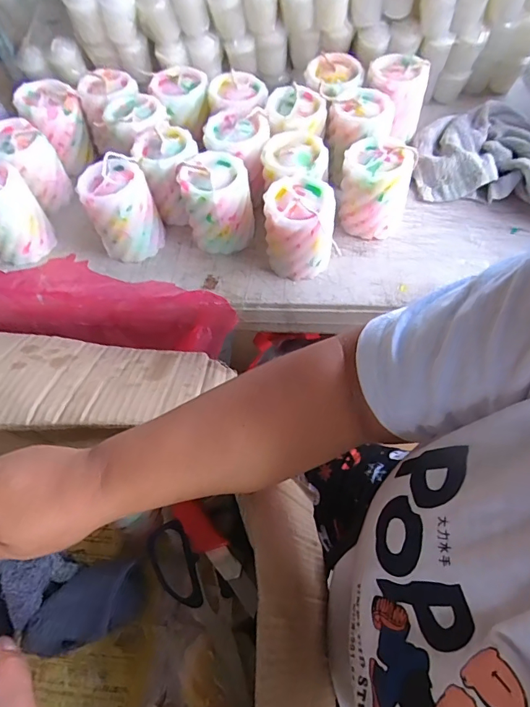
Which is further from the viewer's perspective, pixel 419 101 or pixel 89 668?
pixel 419 101

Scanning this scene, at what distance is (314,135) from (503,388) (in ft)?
1.237

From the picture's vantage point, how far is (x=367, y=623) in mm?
234

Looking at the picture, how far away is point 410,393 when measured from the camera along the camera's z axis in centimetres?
26.5

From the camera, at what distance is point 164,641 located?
388 millimetres

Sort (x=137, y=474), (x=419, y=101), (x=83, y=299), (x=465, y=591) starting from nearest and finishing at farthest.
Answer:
(x=465, y=591) < (x=137, y=474) < (x=83, y=299) < (x=419, y=101)

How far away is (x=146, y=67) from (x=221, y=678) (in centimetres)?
67.6

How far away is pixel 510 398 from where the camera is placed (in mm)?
215

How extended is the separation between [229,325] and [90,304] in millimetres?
150

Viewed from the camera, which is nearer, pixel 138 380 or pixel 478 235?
pixel 138 380

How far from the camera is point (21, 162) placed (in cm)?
51.5

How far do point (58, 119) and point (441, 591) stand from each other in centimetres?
61.5

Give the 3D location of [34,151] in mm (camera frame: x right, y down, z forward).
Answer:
(-243, -202, 526)

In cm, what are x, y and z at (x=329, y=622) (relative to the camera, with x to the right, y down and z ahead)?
(6.2, 25.8, 36.9)

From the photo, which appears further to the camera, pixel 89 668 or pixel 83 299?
pixel 83 299

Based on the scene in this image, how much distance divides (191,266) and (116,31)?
0.282 metres

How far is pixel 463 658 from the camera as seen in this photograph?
0.179 metres

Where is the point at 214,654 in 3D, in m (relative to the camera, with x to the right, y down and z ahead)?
(-0.041, 0.248, 0.317)

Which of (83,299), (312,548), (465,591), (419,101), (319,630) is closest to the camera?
(465,591)

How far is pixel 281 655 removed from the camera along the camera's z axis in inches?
10.67

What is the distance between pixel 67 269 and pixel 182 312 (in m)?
0.138

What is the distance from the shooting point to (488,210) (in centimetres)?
52.4

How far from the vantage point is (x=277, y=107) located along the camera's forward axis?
522 millimetres
